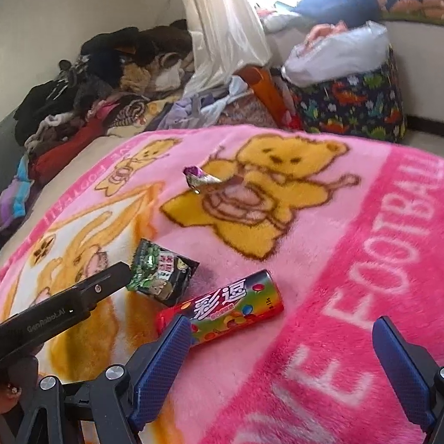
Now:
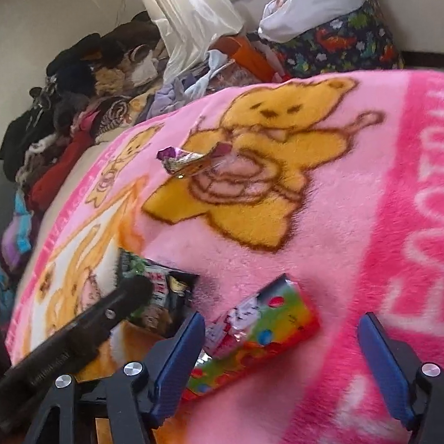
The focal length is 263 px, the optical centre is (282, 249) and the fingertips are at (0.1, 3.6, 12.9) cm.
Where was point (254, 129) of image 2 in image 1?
[262, 170]
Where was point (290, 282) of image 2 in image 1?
[269, 276]
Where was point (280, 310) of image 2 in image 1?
[260, 294]
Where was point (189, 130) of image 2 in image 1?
[209, 155]
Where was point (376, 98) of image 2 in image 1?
[359, 165]
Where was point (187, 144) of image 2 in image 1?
[205, 166]
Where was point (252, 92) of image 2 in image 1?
[266, 137]
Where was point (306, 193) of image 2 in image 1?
[290, 225]
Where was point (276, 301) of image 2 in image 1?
[258, 287]
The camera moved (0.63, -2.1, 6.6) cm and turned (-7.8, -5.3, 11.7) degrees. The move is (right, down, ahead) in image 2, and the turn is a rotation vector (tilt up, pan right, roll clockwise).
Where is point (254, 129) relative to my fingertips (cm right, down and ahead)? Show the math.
In image 1: (262, 170)
Lens distortion: significant, but it mostly cancels in the depth
Corrected for the turn = (262, 170) rotated by (7.8, 5.3, -11.7) degrees = (266, 133)
Parallax in x = 266 - 254 = 12 px
Pixels from centre = 266 - 282 = -16 px
Depth = (focal length · move right - pixels from centre · move ahead) / parallax = (263 · 0.63 - (-16) · 6.6) / 12 = (165.69 - (-105.6)) / 12 = 271.29 / 12 = 22.6 cm
Right of the camera ≈ -2.6 cm
Down from the camera ≈ -11.2 cm
Offset = (right, down, depth) - fingertips = (-2.6, -11.2, 22.6) - (0.1, 3.6, 12.9) = (-2.7, -14.8, 9.7) cm
Between the fingers? no
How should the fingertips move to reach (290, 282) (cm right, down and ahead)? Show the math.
In image 1: (269, 276)
Lens distortion: small
Corrected for the turn = (269, 276) rotated by (7.8, 5.3, -11.7) degrees = (295, 240)
Parallax in y = 240 - 282 = -42 px
Pixels from centre = 240 - 249 = -9 px
Depth = (focal length · move down - pixels from centre · move ahead) / parallax = (263 · (-2.1) - (-9) · 6.6) / (-42) = (-552.3 - (-59.4)) / (-42) = -492.9 / (-42) = 11.7 cm
Right of the camera = (x - centre x) · depth / focal length = (290 - 282) · 11.7 / 263 = 0.4 cm
Down from the camera = (y - centre y) · depth / focal length = (282 - 249) · 11.7 / 263 = 1.5 cm
Offset = (right, down, depth) - fingertips = (0.4, 1.5, 11.7) - (0.1, 3.6, 12.9) = (0.3, -2.1, -1.2) cm
Between the fingers? no
